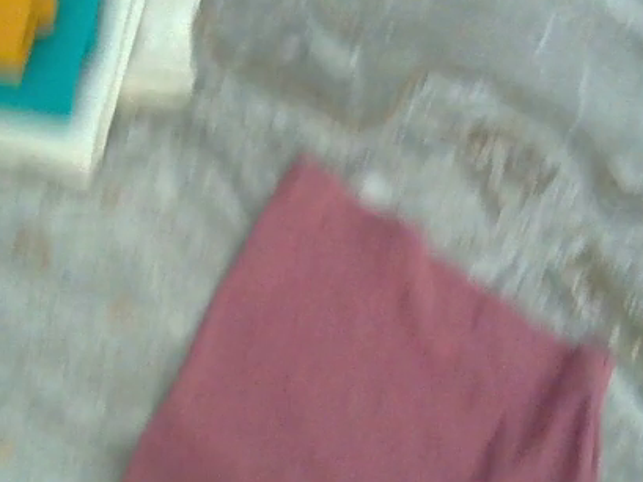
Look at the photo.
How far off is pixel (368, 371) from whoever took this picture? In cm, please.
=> 24.9 centimeters
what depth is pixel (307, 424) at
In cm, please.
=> 23.6 centimeters
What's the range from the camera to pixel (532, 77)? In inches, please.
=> 12.4 inches
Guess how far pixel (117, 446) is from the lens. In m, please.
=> 0.216 meters
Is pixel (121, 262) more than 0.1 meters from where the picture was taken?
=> yes
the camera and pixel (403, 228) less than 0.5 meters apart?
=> yes
